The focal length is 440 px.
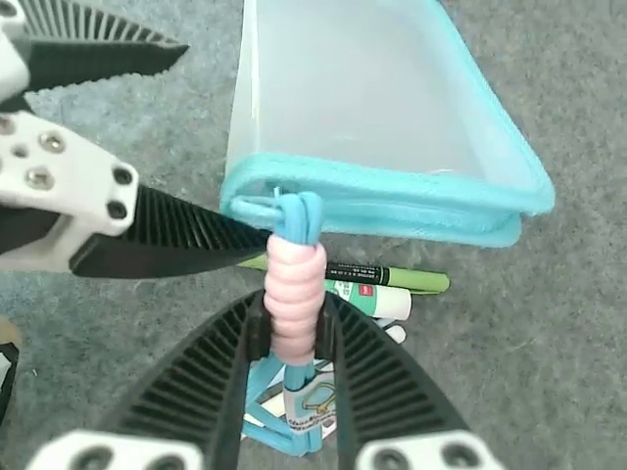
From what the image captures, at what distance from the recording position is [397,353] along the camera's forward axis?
0.103 metres

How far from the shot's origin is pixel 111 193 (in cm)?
10.9

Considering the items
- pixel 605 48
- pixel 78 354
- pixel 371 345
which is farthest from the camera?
pixel 605 48

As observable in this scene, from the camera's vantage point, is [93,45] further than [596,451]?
No

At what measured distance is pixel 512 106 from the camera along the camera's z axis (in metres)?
0.316

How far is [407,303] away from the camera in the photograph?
0.281 metres

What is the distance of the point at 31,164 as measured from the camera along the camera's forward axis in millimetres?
94

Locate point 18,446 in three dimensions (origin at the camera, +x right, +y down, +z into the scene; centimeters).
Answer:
(-17.3, 12.9, 26.4)

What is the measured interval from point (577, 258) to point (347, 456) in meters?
0.291

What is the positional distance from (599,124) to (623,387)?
18.5cm

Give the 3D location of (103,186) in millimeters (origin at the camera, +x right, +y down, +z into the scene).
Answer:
(-50, -11, 108)

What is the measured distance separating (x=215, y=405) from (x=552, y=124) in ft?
1.042

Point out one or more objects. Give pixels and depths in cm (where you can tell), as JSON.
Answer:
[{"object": "green marker", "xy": [392, 278], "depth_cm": 28.6}, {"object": "translucent teal-edged pouch", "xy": [362, 88]}]

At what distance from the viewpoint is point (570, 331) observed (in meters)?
0.305

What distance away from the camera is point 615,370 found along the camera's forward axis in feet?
1.004

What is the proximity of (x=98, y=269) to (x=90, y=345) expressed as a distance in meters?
0.184

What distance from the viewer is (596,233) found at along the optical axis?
0.313 m

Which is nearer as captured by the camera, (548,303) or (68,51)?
(68,51)
